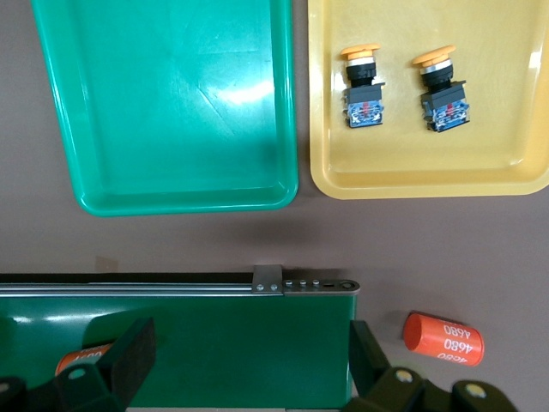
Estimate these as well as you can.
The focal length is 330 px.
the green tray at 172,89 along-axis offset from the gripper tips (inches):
8.6
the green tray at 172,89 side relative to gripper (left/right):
left
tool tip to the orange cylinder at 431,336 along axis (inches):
8.5
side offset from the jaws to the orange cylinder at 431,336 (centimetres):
right: 19.9
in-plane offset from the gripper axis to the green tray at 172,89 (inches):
left: 4.0 / up: 6.5
